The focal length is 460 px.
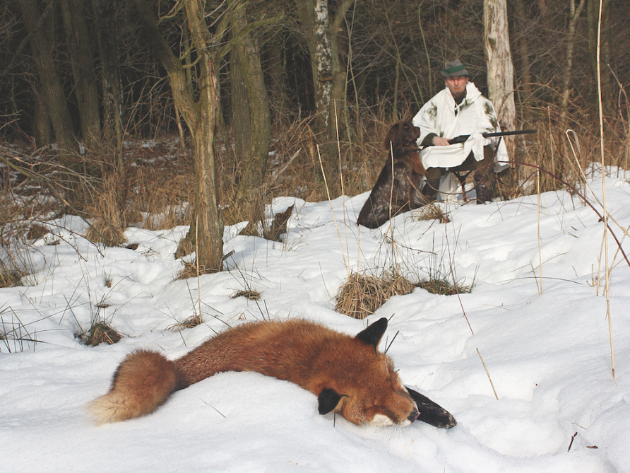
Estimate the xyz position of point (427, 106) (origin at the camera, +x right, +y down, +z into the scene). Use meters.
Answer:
(1.63, -1.88, 6.56)

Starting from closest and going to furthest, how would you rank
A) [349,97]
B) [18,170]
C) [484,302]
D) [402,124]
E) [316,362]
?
[316,362]
[484,302]
[18,170]
[402,124]
[349,97]

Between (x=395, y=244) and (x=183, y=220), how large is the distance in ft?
12.3

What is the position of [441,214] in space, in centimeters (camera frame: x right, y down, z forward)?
(142, -24, 507)

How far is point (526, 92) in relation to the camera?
38.9 ft

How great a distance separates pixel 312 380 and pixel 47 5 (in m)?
11.7

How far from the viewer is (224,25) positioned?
3415mm

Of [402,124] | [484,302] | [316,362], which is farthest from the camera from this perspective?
[402,124]

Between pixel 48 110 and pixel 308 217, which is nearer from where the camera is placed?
pixel 308 217

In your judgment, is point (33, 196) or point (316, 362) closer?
point (316, 362)

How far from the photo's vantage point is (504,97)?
21.7 ft

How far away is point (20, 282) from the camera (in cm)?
436

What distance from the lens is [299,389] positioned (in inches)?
71.4

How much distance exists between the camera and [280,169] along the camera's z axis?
6594mm

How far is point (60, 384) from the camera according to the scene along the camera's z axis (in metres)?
2.22

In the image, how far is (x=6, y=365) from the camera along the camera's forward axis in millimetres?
2411

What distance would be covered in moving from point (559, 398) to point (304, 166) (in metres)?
6.35

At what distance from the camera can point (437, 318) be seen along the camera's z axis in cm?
283

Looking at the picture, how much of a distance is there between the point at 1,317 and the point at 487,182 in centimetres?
530

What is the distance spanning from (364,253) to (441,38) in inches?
436

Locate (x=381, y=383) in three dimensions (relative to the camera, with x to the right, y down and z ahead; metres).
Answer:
(0.24, 0.54, 1.68)

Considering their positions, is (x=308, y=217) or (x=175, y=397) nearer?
(x=175, y=397)

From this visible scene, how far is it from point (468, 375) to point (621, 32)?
1618 cm
